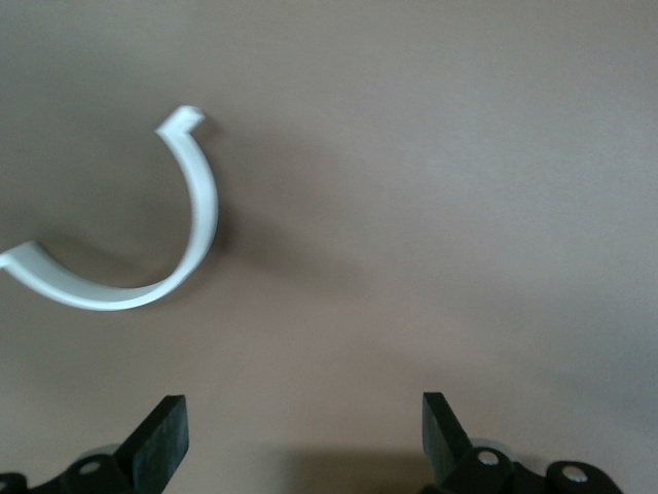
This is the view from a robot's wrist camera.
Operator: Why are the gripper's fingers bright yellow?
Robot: They aren't yellow; they're black.
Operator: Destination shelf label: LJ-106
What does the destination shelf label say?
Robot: LJ-106
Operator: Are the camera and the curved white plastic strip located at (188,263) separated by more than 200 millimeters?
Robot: Yes.
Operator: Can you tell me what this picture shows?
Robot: A curved white strip rests on a plain beige-grey surface, with two dark gripper fingers showing at the bottom edge.
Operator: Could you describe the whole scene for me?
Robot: The view is of a plain, beige-grey surface with soft shadows on it. A white, hook-like curved strip lies at the left, partly cut off by the edge of the photo. Two black gripper fingers with round fasteners poke in from the bottom, one on each side.
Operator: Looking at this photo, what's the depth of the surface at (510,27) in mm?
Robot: Approx. 276 millimeters.
